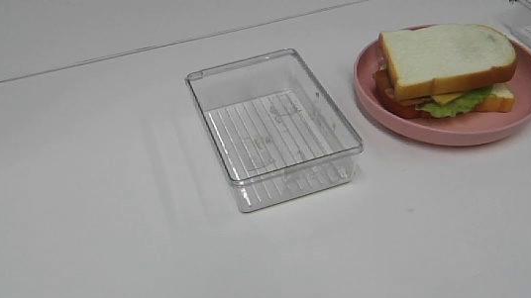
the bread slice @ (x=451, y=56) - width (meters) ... 0.133
